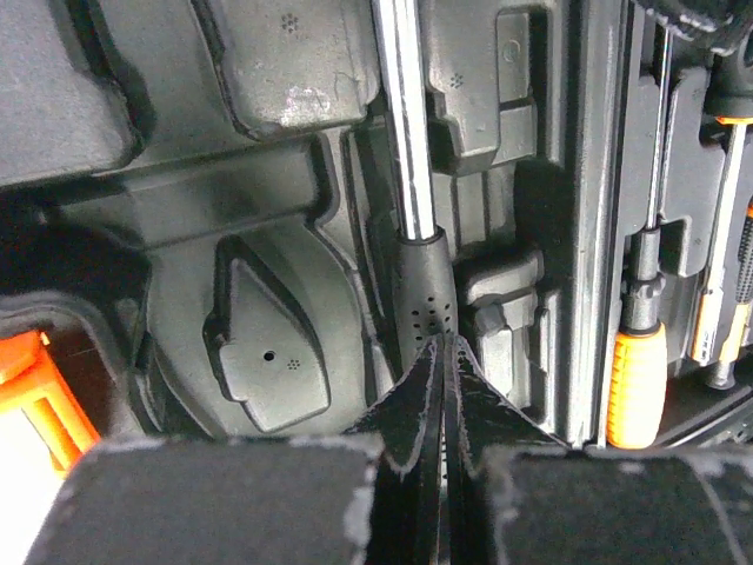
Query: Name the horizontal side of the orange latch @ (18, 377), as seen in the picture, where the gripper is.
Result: right
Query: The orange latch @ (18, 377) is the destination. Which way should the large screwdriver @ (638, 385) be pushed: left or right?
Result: left
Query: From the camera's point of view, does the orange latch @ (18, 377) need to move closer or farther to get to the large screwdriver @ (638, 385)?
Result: farther
